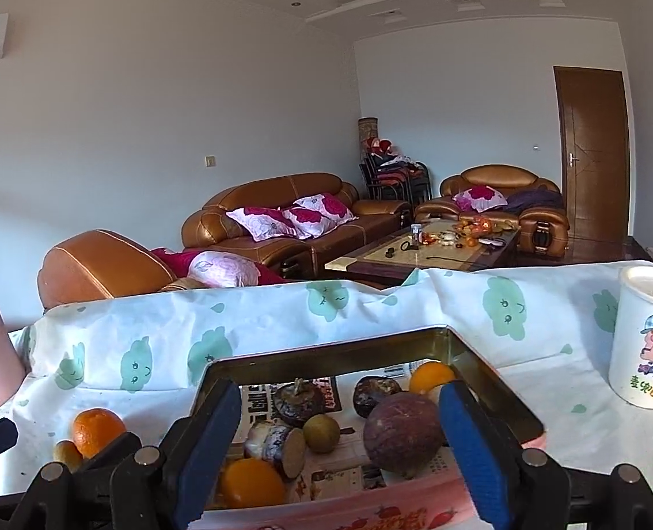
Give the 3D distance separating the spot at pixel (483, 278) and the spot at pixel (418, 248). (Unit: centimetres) 160 cm.
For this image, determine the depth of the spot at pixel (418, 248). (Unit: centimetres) 188 cm.
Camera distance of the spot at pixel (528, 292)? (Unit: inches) 12 in.
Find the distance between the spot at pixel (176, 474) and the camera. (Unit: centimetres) 7 cm.
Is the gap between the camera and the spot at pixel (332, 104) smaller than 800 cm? Yes.
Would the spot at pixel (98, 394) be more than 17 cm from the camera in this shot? Yes.
